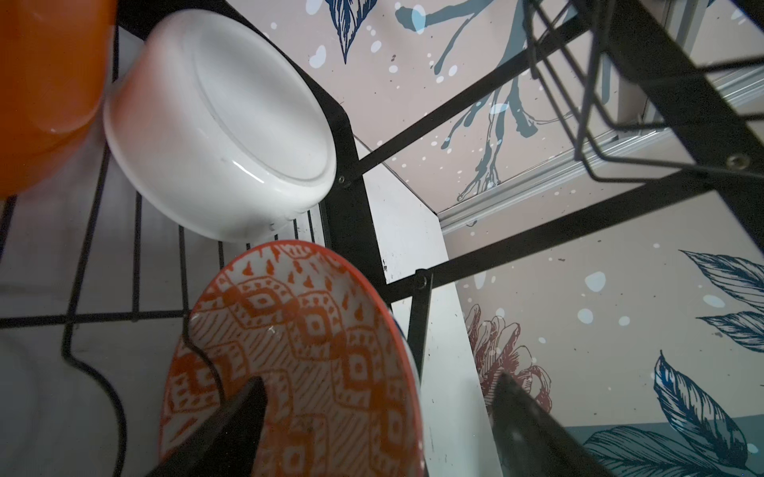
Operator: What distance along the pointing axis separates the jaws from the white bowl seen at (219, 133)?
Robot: About 5.4 cm
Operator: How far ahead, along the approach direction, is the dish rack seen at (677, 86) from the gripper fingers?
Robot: About 6.8 cm
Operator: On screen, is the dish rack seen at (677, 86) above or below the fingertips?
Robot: Above
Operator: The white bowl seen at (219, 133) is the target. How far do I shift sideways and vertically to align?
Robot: 6.4 cm to the left / 7.3 cm up
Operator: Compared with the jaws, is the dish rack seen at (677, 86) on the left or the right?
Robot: Right
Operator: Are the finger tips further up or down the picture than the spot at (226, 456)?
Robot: Up
